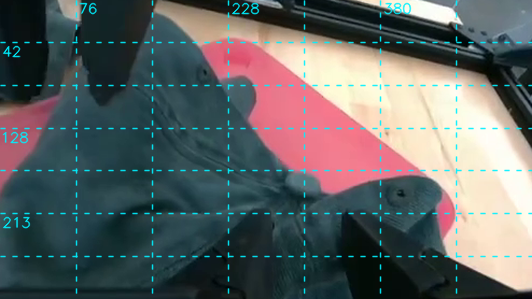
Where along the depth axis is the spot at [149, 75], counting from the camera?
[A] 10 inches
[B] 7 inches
[B] 7 inches
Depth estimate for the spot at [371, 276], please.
3 inches.
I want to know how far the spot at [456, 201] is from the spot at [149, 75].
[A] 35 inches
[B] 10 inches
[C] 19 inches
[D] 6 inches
[B] 10 inches
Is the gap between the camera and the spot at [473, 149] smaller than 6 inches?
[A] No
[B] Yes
[A] No
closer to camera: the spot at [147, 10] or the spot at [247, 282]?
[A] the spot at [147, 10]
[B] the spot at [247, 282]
[B] the spot at [247, 282]
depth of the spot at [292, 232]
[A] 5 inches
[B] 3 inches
[A] 5 inches
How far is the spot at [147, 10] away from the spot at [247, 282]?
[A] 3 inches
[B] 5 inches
[A] 3 inches
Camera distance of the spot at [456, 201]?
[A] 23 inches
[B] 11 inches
[B] 11 inches
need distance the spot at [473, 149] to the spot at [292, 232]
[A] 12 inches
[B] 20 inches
[A] 12 inches
